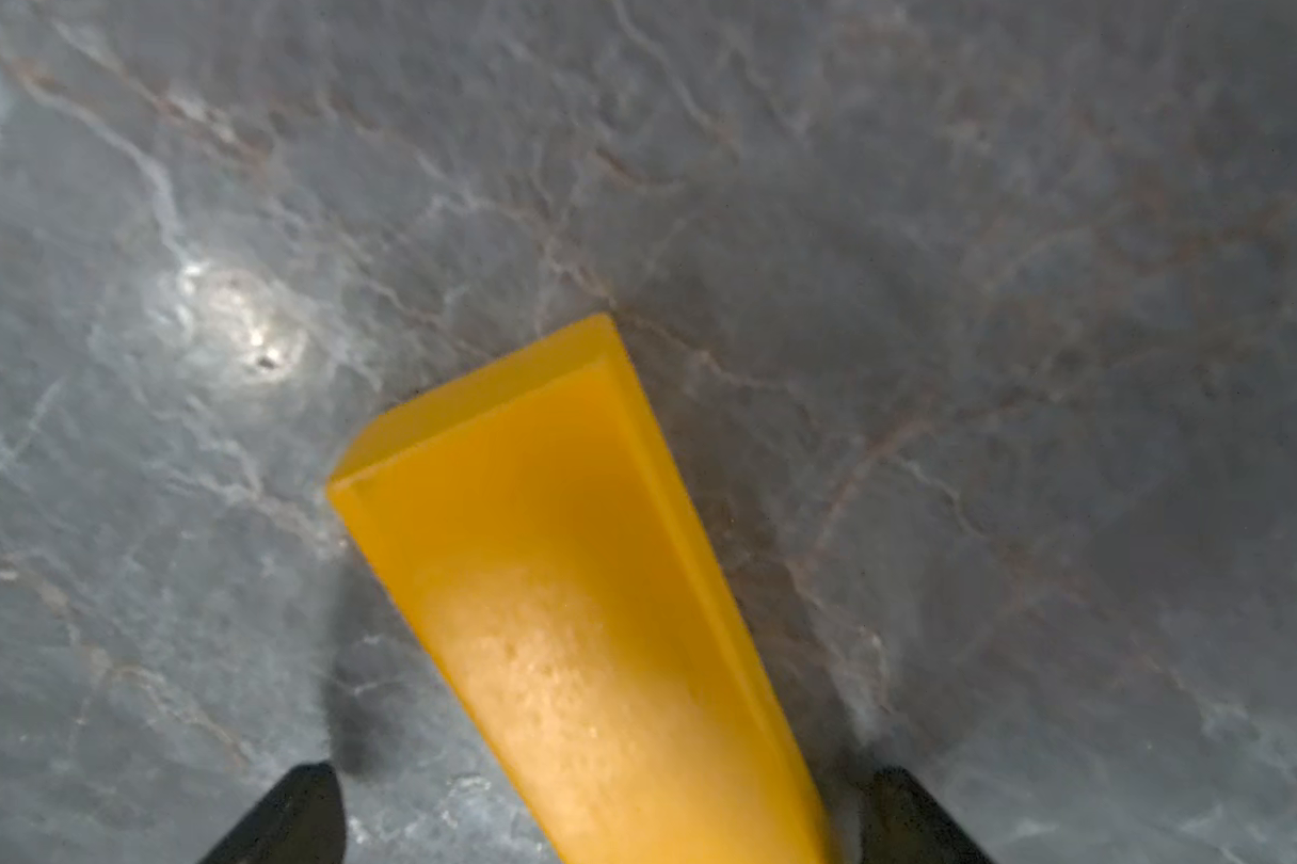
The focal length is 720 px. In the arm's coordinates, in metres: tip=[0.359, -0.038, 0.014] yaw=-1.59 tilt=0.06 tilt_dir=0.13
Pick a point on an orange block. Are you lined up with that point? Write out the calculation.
Orange block: pixel (509, 496)
Where the gripper would land: (592, 808)
Offset right in the picture: about -0.008 m
Offset up in the picture: about 0.051 m
Picture right, in the arm's axes = (cos(yaw), sin(yaw)) = (cos(-1.59), sin(-1.59)) = (-0.019, -1.000)
Picture up, in the arm's axes = (-sin(yaw), cos(yaw)) = (1.000, -0.019)
Move = offset right * picture right + offset up * picture up = -0.008 * (-0.019, -1.000) + 0.051 * (1.000, -0.019) = (0.051, 0.007) m
Target = tip + move = (0.359, -0.038) + (0.051, 0.007) = (0.410, -0.031) m
Distance to move = sqrt(0.051^2 + 0.007^2) = 0.051 m
Lined up (within 0.02 m)? 0.051 >= 0.02, so no
